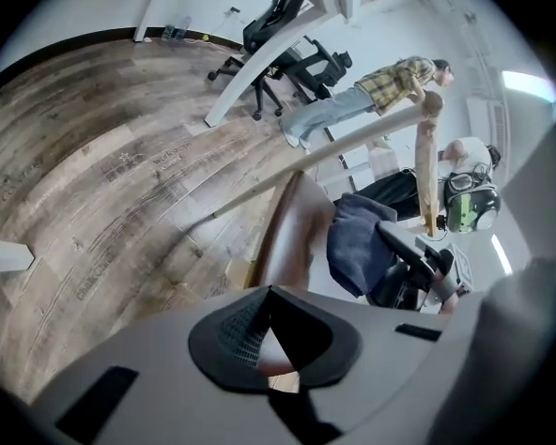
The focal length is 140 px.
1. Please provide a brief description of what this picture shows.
The picture is a tilted wide-angle view of an indoor room with a wood-patterned floor, a black wheeled chair, a person in a plaid shirt, and part of a gripper in the foreground.
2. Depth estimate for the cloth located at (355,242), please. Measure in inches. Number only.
7.2
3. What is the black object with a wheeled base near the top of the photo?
It is an office chair.
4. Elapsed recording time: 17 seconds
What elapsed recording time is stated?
17 seconds
